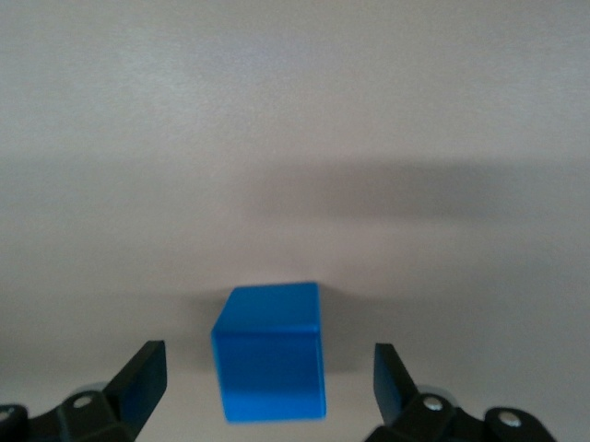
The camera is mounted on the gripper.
The scene depth at the blue block at x=270, y=352 is six inches.
